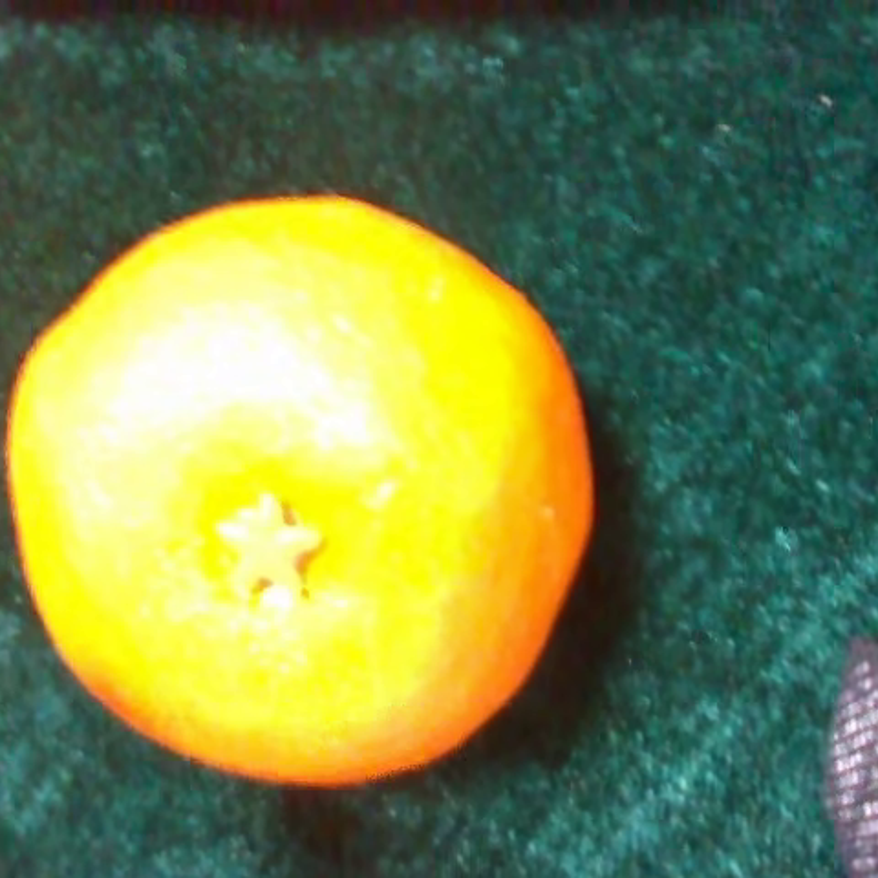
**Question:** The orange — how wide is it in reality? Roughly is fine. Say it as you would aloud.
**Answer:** Seven centimetres.

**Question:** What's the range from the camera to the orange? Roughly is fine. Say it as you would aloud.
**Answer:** Twelve centimetres.

